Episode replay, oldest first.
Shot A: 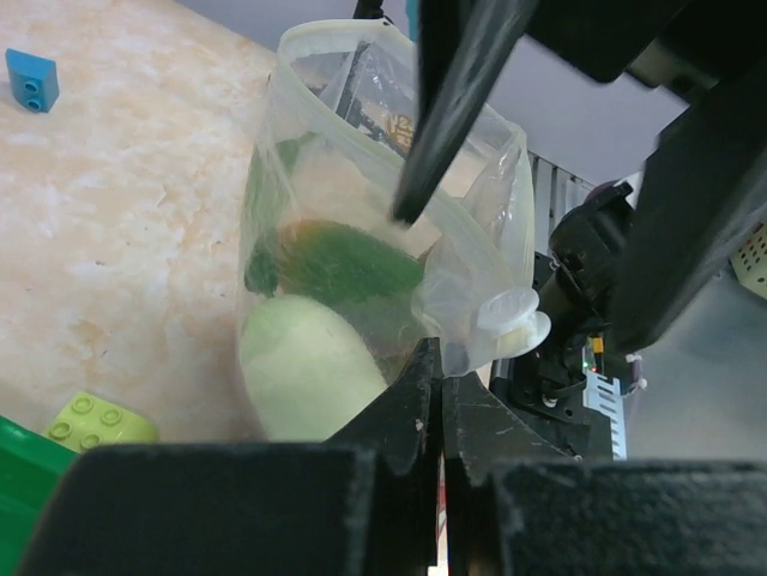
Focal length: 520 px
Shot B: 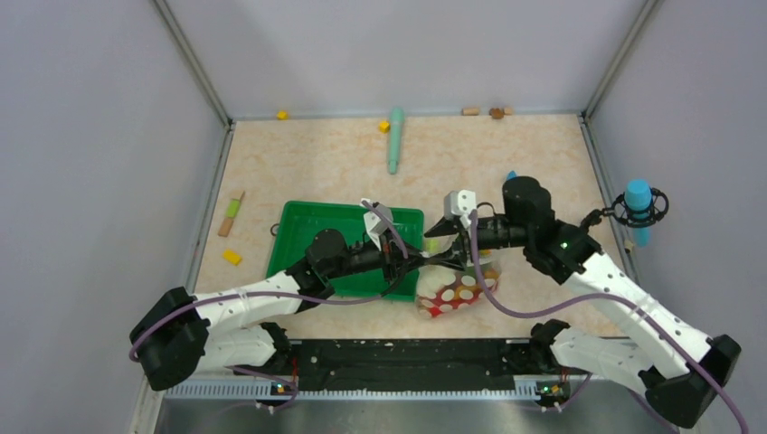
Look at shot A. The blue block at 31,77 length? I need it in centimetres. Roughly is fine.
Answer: 4cm
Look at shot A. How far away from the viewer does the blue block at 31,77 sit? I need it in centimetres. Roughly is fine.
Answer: 40cm
